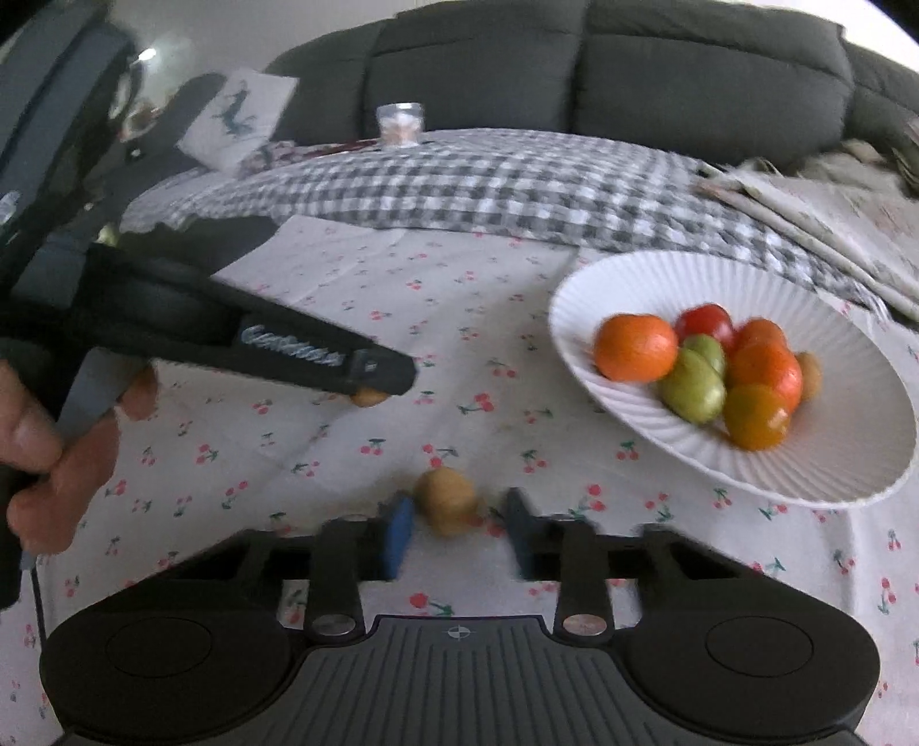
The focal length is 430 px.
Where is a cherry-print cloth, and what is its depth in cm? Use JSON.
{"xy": [231, 454], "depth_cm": 20.1}
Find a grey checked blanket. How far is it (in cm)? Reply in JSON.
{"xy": [553, 187], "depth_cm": 36.9}
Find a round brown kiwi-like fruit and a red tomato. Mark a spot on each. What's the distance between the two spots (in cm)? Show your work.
Round brown kiwi-like fruit: at (445, 496), depth ~ 14.2 cm
Red tomato: at (710, 319), depth ~ 19.6 cm
Gap in the image plane ~ 15.5 cm
Depth gap = 19.6 - 14.2 = 5.4 cm
Straight-line distance = sqrt(gap in the image plane**2 + depth gap**2) = sqrt(15.5**2 + 5.4**2) = 16.4 cm
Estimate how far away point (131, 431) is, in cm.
22.0
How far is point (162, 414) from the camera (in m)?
0.231
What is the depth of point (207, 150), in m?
1.030
